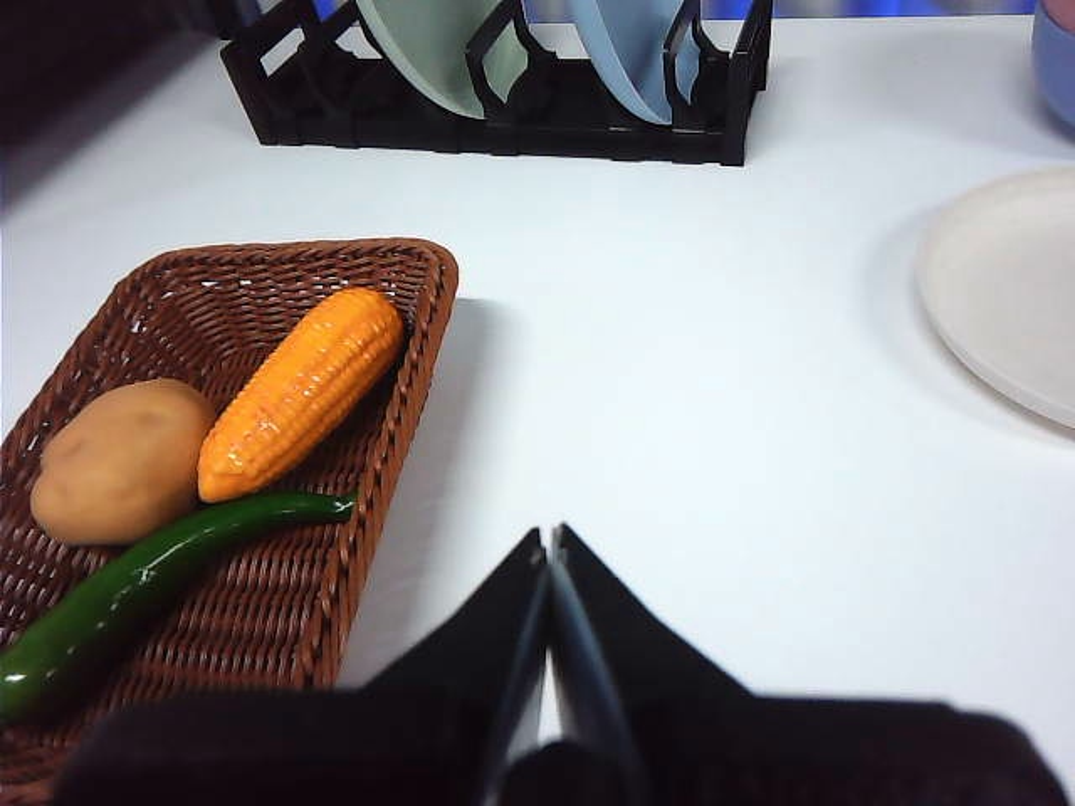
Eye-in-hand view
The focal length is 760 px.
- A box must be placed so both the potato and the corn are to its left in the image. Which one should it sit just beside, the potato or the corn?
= the corn
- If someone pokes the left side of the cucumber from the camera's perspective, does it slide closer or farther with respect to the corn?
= closer
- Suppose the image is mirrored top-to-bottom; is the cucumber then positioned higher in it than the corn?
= yes
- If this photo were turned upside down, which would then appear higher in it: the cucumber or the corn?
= the cucumber
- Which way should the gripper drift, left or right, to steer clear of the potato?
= right
